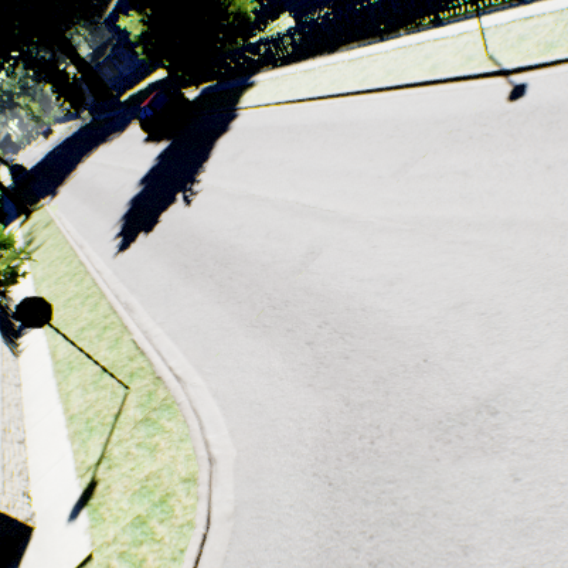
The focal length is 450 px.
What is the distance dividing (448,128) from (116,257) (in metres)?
10.2

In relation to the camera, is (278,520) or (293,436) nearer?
(278,520)

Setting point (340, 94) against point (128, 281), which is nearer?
point (128, 281)

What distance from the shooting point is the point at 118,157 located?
28.3m

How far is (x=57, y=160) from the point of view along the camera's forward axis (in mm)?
48509

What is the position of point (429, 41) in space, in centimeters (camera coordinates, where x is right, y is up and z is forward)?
(401, 658, 1307)

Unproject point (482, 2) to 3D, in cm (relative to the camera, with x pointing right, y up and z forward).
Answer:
(531, 747, 1283)

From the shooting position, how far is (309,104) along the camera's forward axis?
15.3 meters

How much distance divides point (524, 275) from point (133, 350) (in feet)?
23.1

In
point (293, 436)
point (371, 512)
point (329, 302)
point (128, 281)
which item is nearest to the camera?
point (371, 512)

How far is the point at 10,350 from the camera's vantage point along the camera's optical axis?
12071 mm

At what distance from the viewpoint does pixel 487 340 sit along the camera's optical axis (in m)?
4.99

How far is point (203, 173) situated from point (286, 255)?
27.5ft

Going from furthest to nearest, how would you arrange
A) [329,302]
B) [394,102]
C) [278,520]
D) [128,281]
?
[128,281]
[394,102]
[329,302]
[278,520]

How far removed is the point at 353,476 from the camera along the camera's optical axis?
4595 millimetres

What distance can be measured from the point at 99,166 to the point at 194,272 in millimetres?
22865

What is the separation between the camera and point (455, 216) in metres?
6.95

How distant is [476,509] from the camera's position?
3767mm

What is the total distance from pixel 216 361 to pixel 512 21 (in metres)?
10.3

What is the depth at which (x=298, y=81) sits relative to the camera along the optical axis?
58.2ft

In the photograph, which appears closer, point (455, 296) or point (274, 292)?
point (455, 296)

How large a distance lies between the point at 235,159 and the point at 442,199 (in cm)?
912

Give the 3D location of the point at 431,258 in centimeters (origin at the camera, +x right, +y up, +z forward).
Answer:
(210, 34, 651)
